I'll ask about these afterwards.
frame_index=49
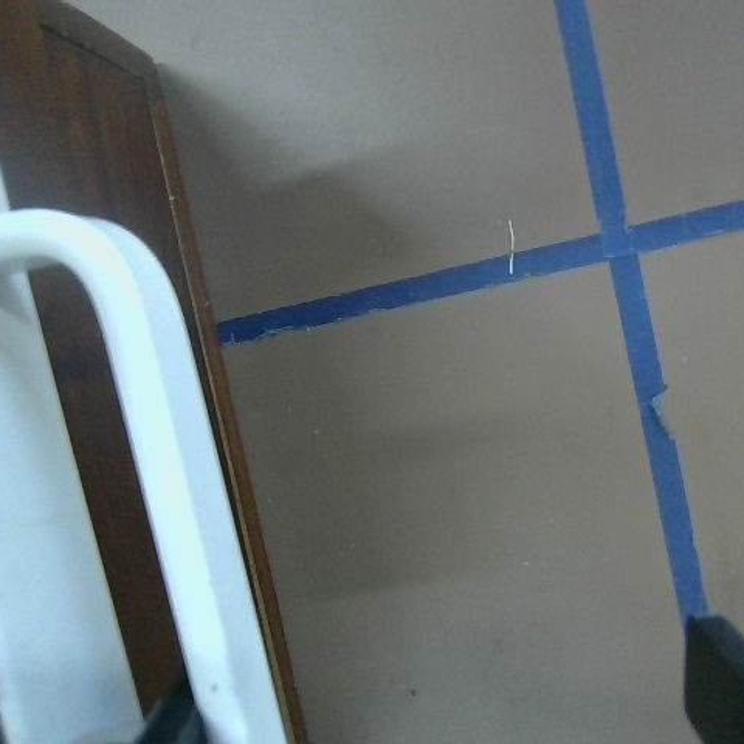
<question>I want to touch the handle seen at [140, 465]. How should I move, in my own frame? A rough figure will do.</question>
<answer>Estimate: 5 cm left, 5 cm up and 5 cm back.</answer>
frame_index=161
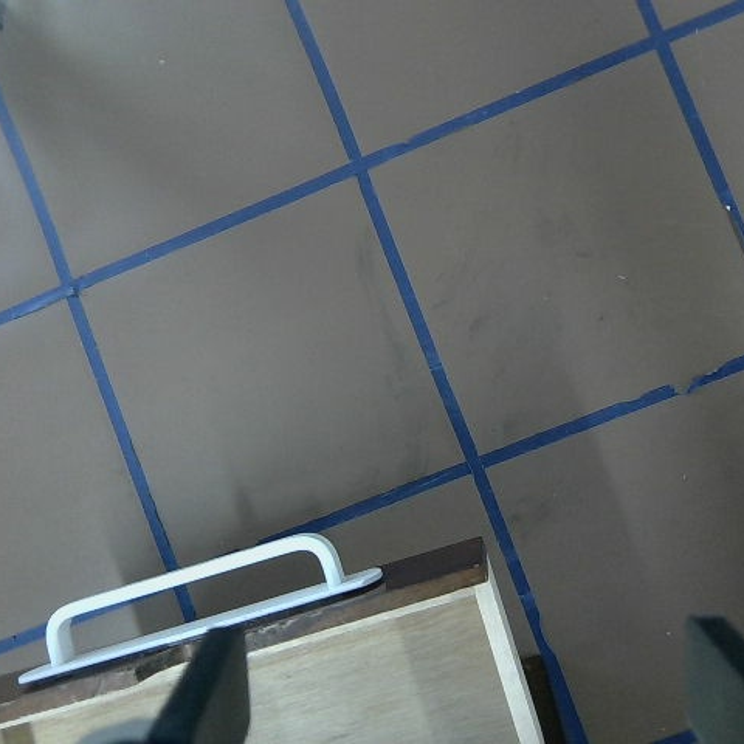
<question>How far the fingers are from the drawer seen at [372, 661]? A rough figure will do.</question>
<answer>Around 28 cm to the drawer seen at [372, 661].</answer>
